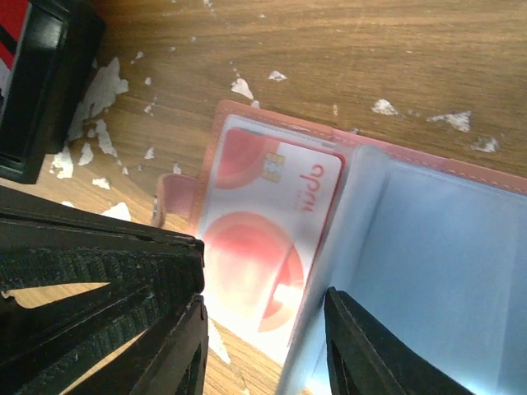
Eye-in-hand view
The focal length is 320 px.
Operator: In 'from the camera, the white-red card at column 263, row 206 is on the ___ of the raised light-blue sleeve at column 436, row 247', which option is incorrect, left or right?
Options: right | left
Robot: right
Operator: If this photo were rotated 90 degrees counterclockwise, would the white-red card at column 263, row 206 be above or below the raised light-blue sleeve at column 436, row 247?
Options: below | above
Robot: below
